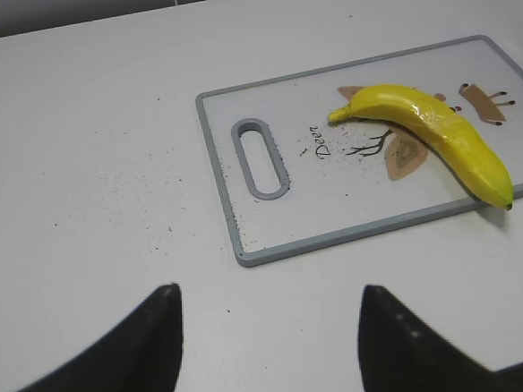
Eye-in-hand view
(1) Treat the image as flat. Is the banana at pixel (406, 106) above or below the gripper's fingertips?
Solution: above
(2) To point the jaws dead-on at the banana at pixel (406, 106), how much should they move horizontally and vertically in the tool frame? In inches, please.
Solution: right 5.3 inches, up 0.3 inches
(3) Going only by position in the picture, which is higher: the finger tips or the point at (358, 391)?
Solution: the finger tips
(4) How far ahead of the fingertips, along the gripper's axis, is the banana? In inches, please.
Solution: 13.0 inches
